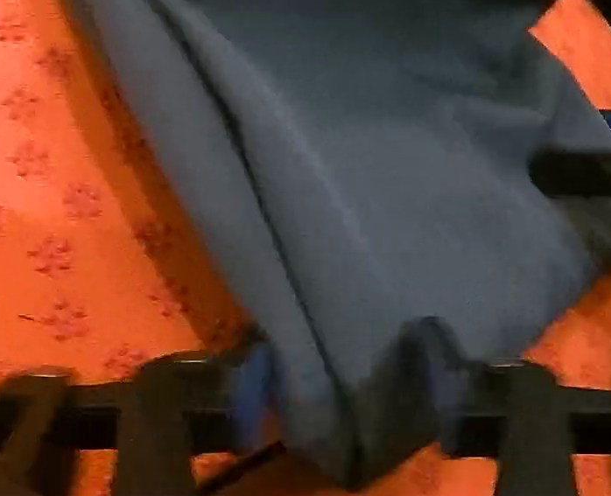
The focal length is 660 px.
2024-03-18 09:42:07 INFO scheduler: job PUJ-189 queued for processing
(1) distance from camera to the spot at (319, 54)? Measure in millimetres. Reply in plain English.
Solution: The camera is 181 mm from the spot at (319, 54).
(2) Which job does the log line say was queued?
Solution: The log line says job PUJ-189 was queued.
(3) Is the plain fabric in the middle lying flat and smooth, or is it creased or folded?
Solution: The plain fabric is creased and folded.
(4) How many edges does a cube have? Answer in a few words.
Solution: Twelve edges
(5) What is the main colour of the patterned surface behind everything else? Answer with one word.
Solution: Orange
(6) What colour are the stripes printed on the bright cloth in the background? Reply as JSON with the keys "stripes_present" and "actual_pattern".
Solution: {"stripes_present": false, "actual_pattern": "small flower-like motifs"}
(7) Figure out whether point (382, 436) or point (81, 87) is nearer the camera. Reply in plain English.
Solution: Should be point (382, 436).
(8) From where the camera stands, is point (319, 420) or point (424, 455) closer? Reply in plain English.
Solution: Point (319, 420), it seems.
